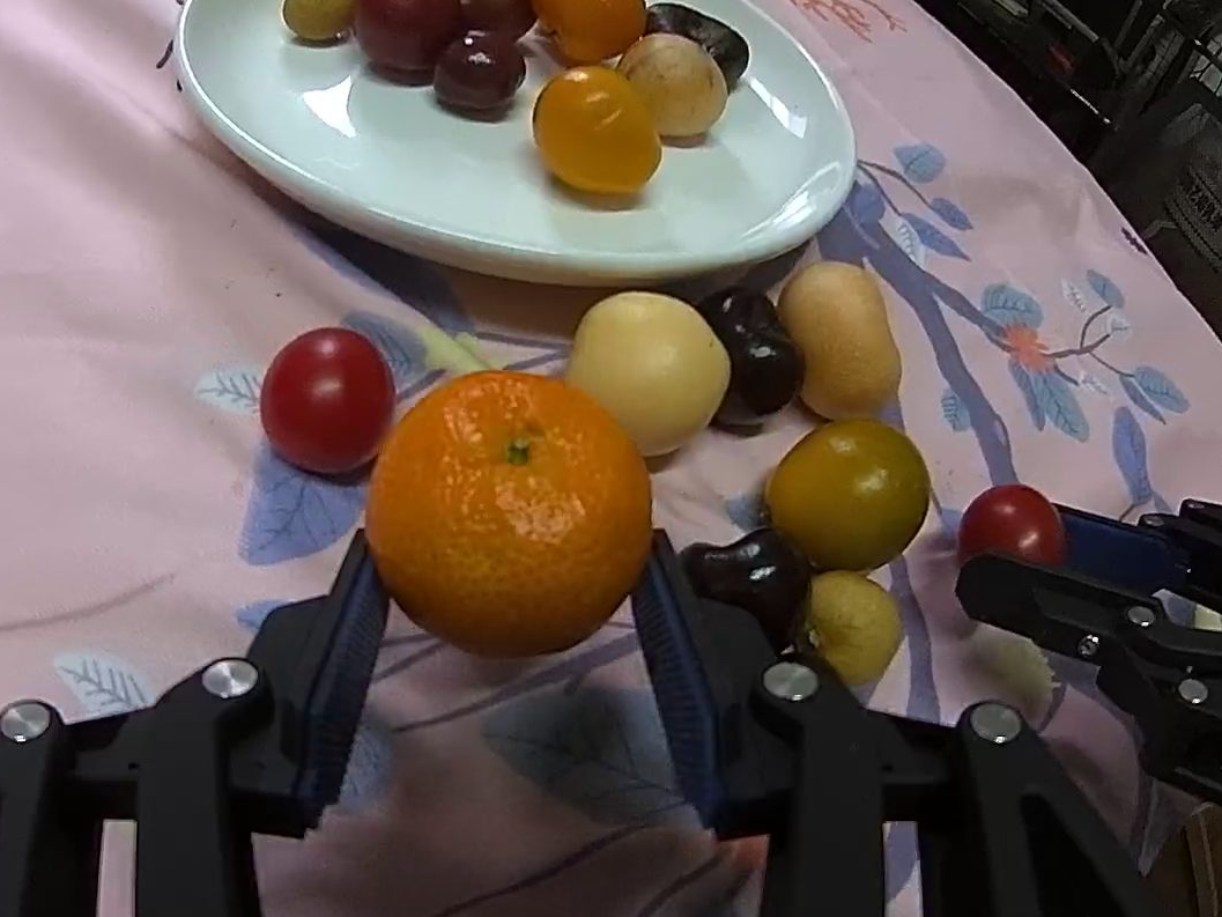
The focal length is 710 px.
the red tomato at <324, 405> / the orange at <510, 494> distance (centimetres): 6
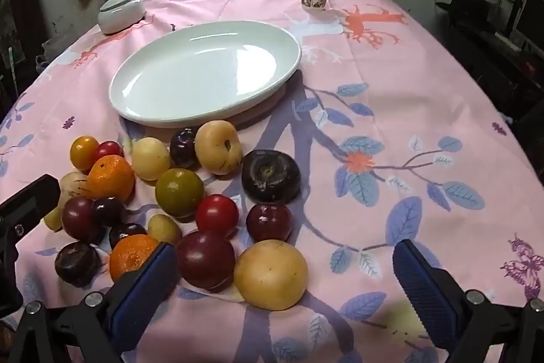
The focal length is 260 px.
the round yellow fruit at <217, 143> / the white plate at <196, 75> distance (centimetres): 17
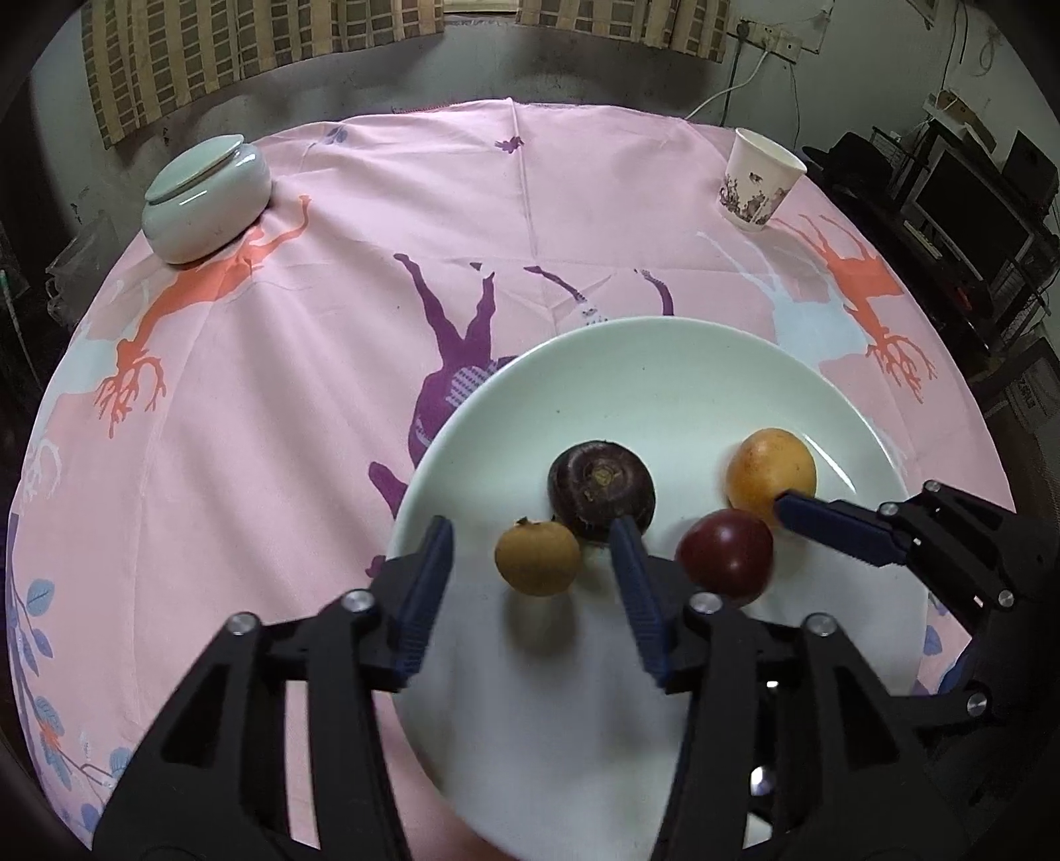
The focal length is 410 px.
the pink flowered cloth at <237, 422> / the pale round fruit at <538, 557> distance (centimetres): 17
